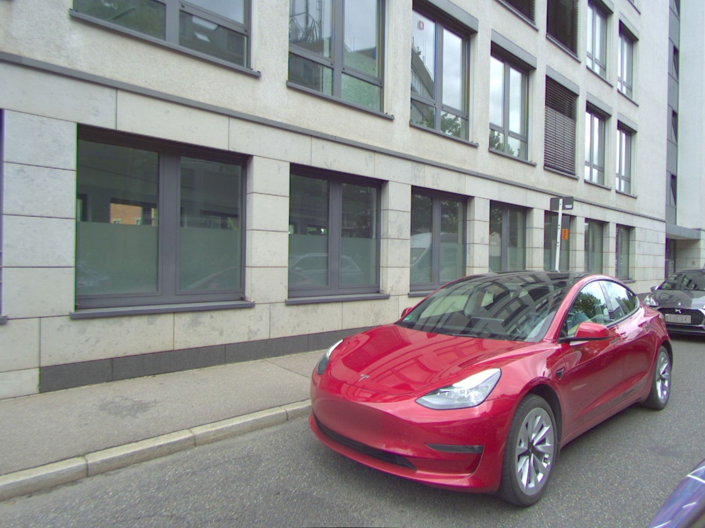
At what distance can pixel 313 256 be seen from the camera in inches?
278

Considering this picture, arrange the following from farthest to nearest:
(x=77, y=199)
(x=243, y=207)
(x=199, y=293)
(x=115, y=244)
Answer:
(x=243, y=207)
(x=199, y=293)
(x=115, y=244)
(x=77, y=199)

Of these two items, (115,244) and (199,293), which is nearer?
(115,244)

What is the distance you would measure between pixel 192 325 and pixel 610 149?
49.3ft

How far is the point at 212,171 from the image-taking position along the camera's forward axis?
831 cm

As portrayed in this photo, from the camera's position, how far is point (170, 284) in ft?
18.2

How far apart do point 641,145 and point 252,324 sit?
1715cm

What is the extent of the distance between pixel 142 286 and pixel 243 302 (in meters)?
1.26

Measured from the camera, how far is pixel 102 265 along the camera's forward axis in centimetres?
506

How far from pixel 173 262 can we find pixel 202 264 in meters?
0.39

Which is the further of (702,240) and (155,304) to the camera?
(702,240)

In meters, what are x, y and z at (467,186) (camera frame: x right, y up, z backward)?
(2.46, 1.60, -9.35)

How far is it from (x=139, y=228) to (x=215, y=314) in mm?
1396

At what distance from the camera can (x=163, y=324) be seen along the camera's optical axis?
531 cm

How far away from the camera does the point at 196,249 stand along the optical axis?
5.79 metres

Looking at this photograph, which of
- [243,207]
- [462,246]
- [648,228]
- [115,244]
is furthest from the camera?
[648,228]

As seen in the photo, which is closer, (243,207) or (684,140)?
(243,207)

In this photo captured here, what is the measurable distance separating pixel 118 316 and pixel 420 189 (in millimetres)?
5794

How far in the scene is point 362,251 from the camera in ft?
25.3

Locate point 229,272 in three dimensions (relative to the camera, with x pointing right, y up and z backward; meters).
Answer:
(-1.71, -0.11, -6.10)

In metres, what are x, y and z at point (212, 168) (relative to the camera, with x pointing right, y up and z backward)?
(-2.56, 1.68, -7.95)

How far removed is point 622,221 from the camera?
52.2 ft

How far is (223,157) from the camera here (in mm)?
5966
